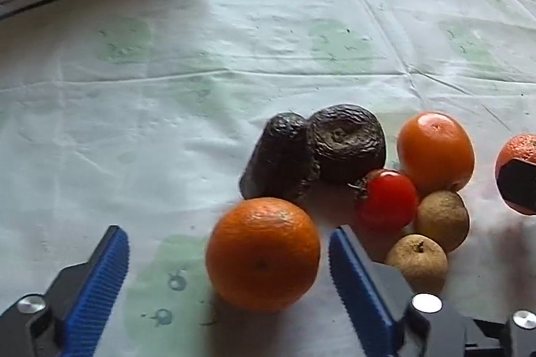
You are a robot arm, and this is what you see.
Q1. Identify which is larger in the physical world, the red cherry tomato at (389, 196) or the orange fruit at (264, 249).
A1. orange fruit

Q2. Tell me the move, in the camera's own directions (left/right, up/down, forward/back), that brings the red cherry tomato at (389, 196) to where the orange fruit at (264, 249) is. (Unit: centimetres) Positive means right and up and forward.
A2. (-5.3, -1.1, -2.5)

